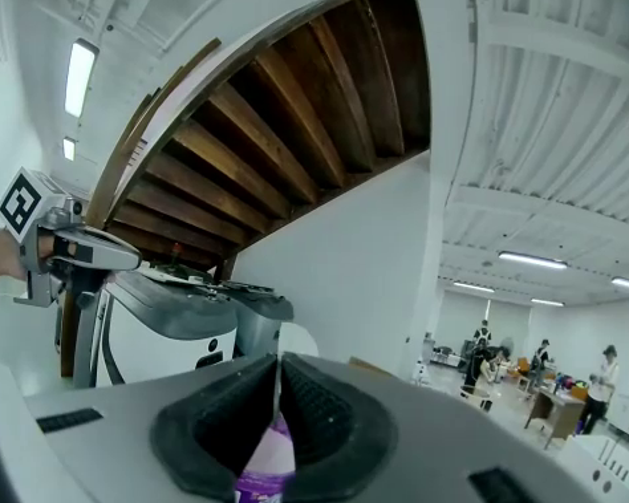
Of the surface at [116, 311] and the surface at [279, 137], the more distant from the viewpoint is the surface at [279, 137].
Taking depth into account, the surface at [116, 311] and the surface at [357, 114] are 1.550 m apart.
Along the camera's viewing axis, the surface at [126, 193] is 0.896 m out.
